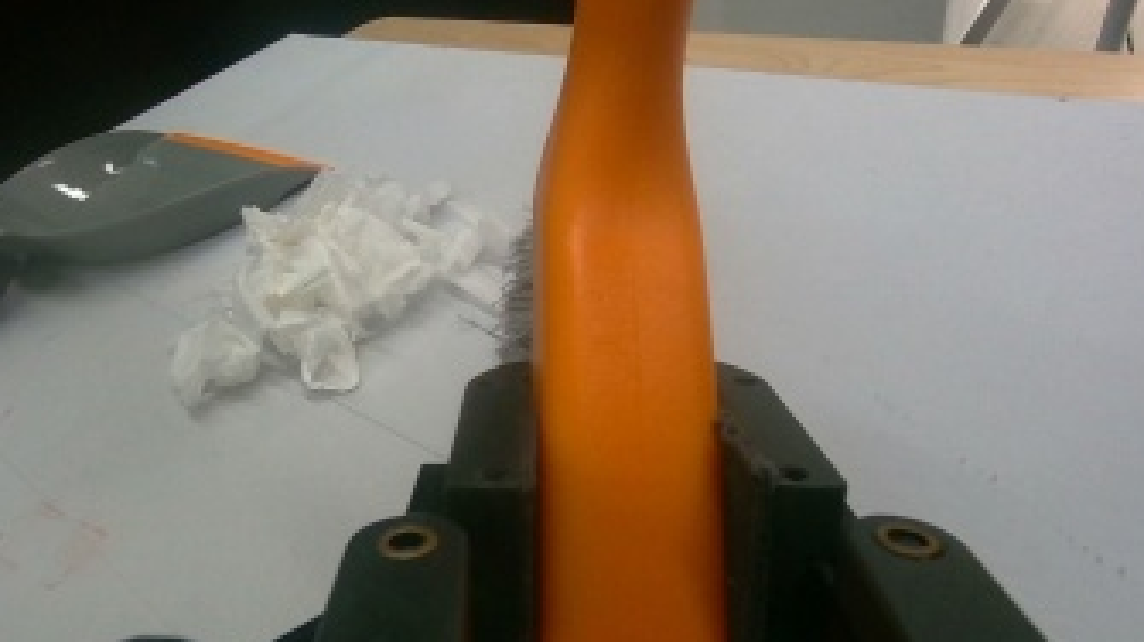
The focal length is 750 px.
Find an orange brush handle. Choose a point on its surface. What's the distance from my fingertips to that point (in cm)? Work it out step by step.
Where the fingertips would meet: pixel (603, 425), depth ≈ 11.2 cm
Orange brush handle: pixel (633, 626), depth ≈ 8.1 cm
Ahead = object depth - fingertip depth = 8.1 - 11.2 = -3.1 cm
Right of the fingertips ≈ 0.1 cm
Down from the fingertips ≈ 2.0 cm
Straight-line distance = sqrt(ahead^2 + right^2 + down^2) = sqrt((-3.1)^2 + 0.1^2 + 2.0^2) = 3.7 cm
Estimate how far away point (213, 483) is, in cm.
26.4
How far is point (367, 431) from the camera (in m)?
0.268
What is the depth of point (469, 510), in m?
0.076
